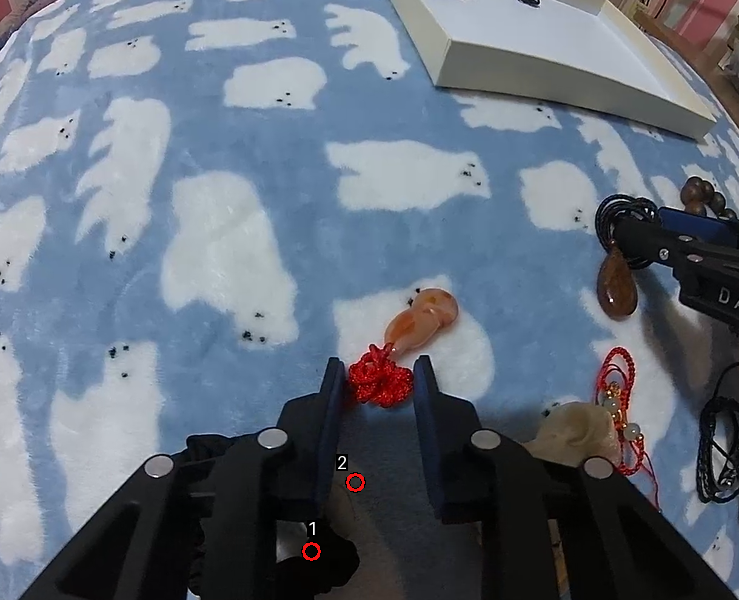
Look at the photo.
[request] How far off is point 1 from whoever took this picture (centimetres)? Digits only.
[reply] 9.8
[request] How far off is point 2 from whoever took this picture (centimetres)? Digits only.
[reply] 11.7
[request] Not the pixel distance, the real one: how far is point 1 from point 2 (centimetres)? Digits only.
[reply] 2.9
